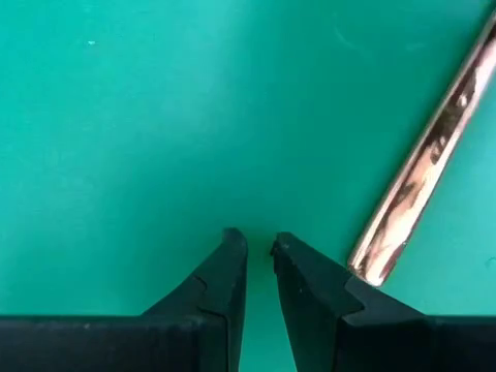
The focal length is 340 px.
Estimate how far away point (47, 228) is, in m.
0.097
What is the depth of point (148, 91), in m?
0.102
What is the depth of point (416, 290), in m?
0.117
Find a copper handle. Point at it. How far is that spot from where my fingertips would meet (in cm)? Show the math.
Where the fingertips would meet: pixel (265, 247), depth ≈ 11.0 cm
Copper handle: pixel (423, 155), depth ≈ 11.4 cm
Ahead = object depth - fingertip depth = 11.4 - 11.0 = 0.4 cm
Right of the fingertips ≈ 5.5 cm
Down from the fingertips ≈ -3.1 cm
Total distance = sqrt(ahead^2 + right^2 + down^2) = sqrt(0.4^2 + 5.5^2 + (-3.1)^2) = 6.3 cm
